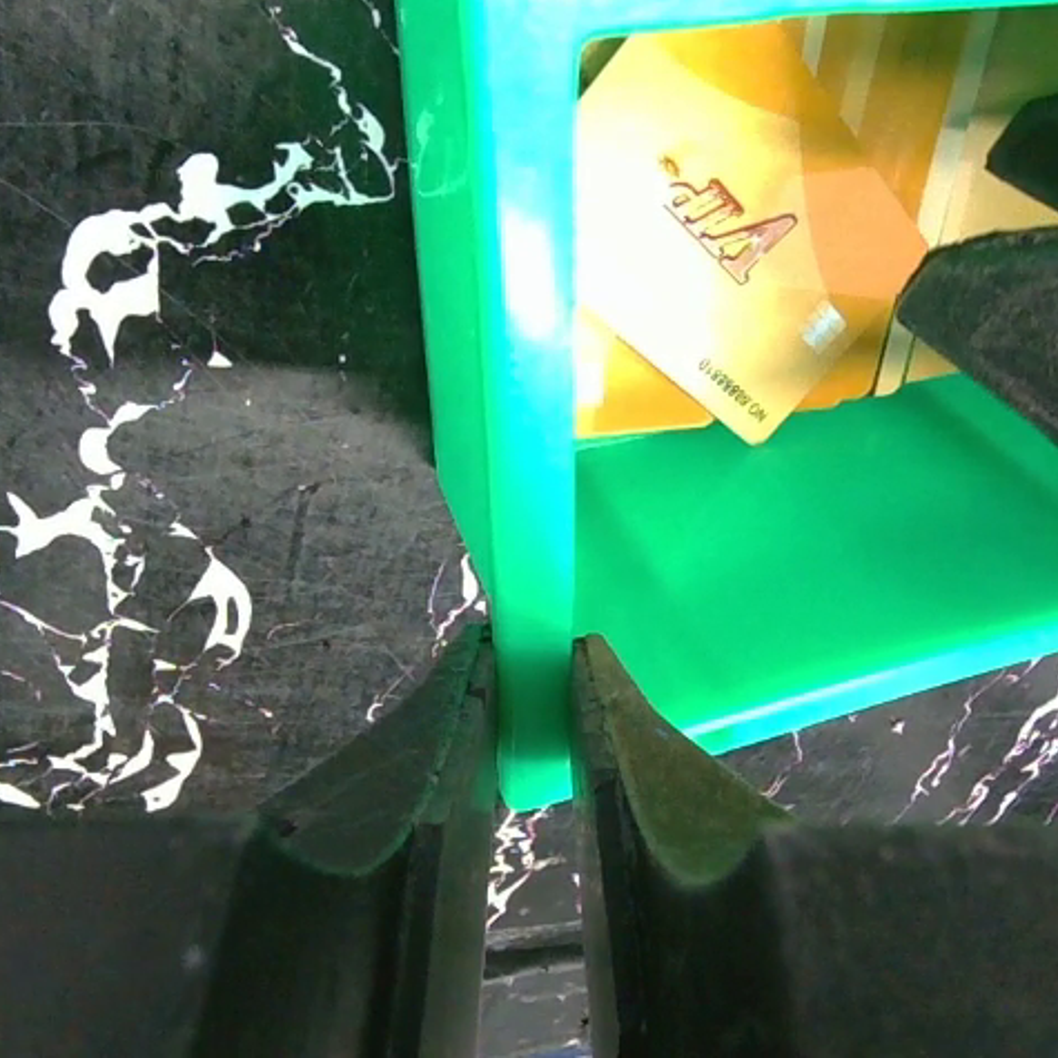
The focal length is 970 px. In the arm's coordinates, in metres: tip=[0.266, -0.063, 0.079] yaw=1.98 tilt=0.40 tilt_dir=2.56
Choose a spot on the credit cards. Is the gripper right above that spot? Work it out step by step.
Credit cards: pixel (711, 257)
Going straight down, the gripper lands at: (432, 446)
Gap right in the image: about 0.051 m
Gap up in the image: about 0.039 m
Image right, in the arm's axes = (cos(yaw), sin(yaw)) = (cos(1.98), sin(1.98)) = (-0.398, 0.917)
Image up, in the arm's axes = (-sin(yaw), cos(yaw)) = (-0.917, -0.398)
Move = gap right * image right + gap up * image up = 0.051 * (-0.398, 0.917) + 0.039 * (-0.917, -0.398) = (-0.056, 0.031) m
Goal = tip + move = (0.266, -0.063) + (-0.056, 0.031) = (0.210, -0.032) m
Distance to move = sqrt((-0.056)^2 + 0.031^2) = 0.064 m
Lined up (within 0.02 m)? 0.064 >= 0.02, so no
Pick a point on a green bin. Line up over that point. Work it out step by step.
Green bin: pixel (500, 324)
Going straight down, the gripper lands at: (432, 446)
Gap right in the image: about -0.008 m (as if seen from straight overhead; perspective puts the point's pixel right of the landing spot)
Gap up in the image: about 0.062 m
Image right, in the arm's axes = (cos(yaw), sin(yaw)) = (cos(1.98), sin(1.98)) = (-0.398, 0.917)
Image up, in the arm's axes = (-sin(yaw), cos(yaw)) = (-0.917, -0.398)
Move = gap right * image right + gap up * image up = -0.008 * (-0.398, 0.917) + 0.062 * (-0.917, -0.398) = (-0.054, -0.032) m
Goal = tip + move = (0.266, -0.063) + (-0.054, -0.032) = (0.212, -0.095) m
Distance to move = sqrt((-0.054)^2 + (-0.032)^2) = 0.063 m
Already lined up (within 0.02 m)? 0.063 >= 0.02, so no
